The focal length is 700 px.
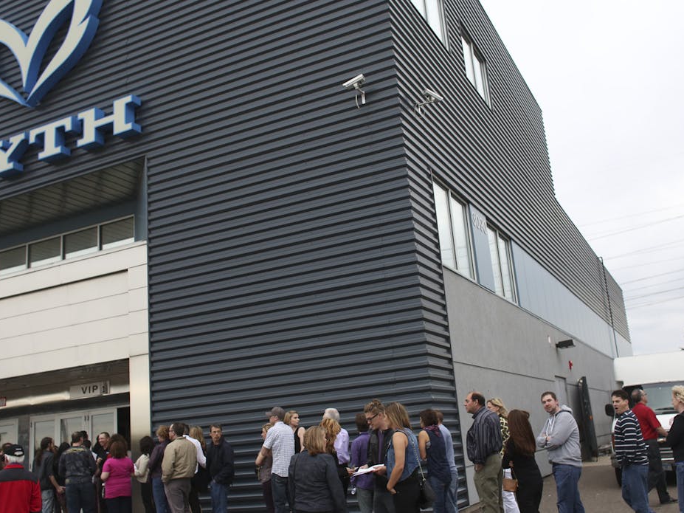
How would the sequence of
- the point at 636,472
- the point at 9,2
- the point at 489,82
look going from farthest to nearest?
1. the point at 489,82
2. the point at 9,2
3. the point at 636,472

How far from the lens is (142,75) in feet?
41.1

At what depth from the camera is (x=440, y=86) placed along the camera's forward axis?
12.7 meters

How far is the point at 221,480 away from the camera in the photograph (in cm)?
978

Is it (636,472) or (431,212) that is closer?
(636,472)

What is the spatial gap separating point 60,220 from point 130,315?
4.10 meters

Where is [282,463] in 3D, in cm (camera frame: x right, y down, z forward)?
(-74, 259, 875)

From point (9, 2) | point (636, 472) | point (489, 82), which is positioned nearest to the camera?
point (636, 472)

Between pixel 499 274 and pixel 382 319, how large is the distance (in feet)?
19.5

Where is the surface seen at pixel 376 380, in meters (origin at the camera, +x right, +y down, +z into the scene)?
(0.48, 1.72, 9.66)

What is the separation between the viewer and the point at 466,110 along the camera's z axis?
14.4 m

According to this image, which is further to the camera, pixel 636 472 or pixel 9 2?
pixel 9 2

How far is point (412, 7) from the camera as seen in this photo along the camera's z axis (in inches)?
465

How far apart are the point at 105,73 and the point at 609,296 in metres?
29.3

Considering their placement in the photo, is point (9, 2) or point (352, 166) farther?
point (9, 2)

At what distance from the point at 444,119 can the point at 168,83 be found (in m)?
4.91

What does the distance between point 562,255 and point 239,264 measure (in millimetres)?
15456

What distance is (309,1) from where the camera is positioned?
11.3 metres

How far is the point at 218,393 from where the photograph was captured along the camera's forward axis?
426 inches

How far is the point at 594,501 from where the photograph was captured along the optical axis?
1149 cm

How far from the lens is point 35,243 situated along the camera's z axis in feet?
49.7

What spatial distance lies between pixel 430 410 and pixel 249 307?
3.90 m

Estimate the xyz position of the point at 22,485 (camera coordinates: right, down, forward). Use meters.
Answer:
(-3.30, 2.36, 7.27)
